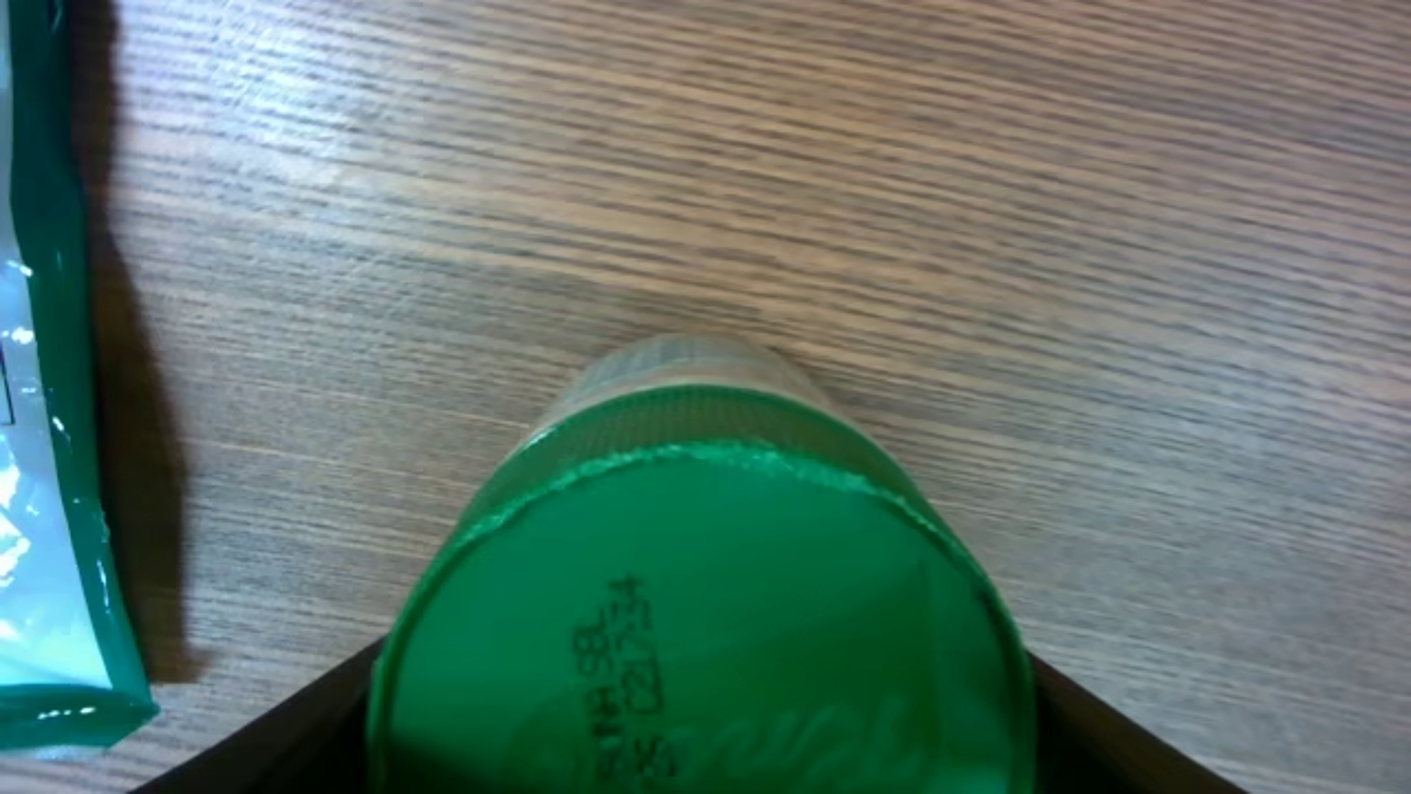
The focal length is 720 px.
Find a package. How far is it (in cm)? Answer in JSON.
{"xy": [76, 695], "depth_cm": 14.8}
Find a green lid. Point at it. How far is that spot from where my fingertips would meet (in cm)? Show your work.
Where the fingertips would meet: pixel (697, 657), depth ≈ 9.5 cm
Green lid: pixel (702, 620), depth ≈ 6.7 cm
Ahead = object depth − fingertip depth = 6.7 − 9.5 = -2.8 cm
Right of the fingertips ≈ 0.1 cm
Down from the fingertips ≈ -1.4 cm
Total distance = √(ahead² + right² + down²) = √((-2.8)² + 0.1² + (-1.4)²) = 3.1 cm
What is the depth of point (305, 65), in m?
0.134
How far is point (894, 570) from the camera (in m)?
0.067
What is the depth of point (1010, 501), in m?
0.154
